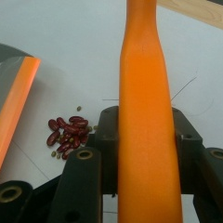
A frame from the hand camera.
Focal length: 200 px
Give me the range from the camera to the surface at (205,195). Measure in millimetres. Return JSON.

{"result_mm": 67}

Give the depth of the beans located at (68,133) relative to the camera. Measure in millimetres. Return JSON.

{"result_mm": 203}

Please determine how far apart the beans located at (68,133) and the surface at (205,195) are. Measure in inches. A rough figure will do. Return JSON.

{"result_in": 6}

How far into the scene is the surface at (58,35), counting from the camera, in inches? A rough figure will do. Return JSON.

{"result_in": 12}

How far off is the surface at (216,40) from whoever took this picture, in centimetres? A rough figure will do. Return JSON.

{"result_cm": 27}

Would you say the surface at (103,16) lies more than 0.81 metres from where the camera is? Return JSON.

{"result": false}

